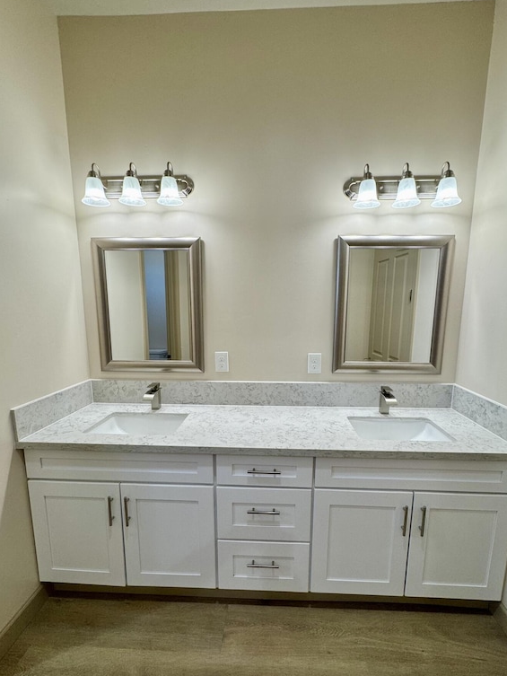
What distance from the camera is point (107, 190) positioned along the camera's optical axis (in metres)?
1.75

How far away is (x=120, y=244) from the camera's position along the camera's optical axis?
1825 mm

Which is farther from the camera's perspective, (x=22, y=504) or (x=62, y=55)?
(x=62, y=55)

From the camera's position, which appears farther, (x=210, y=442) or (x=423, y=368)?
(x=423, y=368)

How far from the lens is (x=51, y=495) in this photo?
1451mm

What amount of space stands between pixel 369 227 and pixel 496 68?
2.85 feet

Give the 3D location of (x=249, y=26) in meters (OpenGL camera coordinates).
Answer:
(-0.02, 1.53, -1.67)

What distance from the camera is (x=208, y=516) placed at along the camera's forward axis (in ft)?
4.63

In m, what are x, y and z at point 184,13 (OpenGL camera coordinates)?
(-0.33, 1.58, -1.68)

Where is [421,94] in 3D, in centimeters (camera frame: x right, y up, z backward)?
(84, 121, -165)

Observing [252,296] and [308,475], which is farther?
[252,296]

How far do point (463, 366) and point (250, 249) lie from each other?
1.33 metres

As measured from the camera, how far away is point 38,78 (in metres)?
1.59

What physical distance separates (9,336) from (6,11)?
132cm

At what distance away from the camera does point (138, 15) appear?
1.70 meters

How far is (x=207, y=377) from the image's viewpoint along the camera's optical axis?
6.19 feet

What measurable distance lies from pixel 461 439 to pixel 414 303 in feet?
2.40

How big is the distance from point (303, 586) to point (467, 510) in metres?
0.81

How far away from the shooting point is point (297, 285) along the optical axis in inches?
70.8

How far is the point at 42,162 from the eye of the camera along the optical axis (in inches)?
63.0

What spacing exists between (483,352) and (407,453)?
0.70 metres
